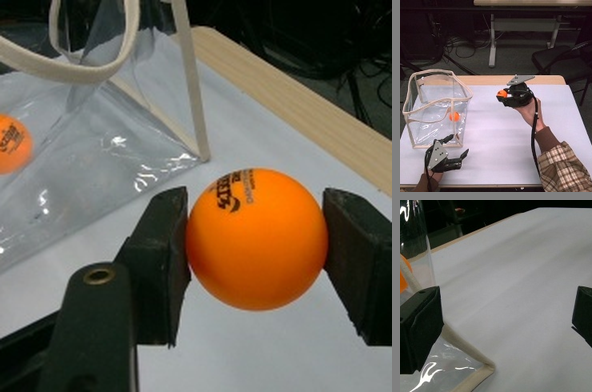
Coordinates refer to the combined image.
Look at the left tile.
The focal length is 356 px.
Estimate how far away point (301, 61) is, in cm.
163.5
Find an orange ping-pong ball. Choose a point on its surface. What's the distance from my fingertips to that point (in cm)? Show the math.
Where the fingertips would meet: pixel (254, 216), depth ≈ 11.2 cm
Orange ping-pong ball: pixel (257, 240), depth ≈ 8.2 cm
Forward = object depth - fingertip depth = 8.2 - 11.2 = -3.0 cm
Right of the fingertips ≈ -0.2 cm
Down from the fingertips ≈ 0.4 cm
Total distance = √(forward² + right² + down²) = √((-3.0)² + (-0.2)² + 0.4²) = 3.0 cm
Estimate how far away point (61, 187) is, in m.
0.33
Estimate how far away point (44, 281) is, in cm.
26.9
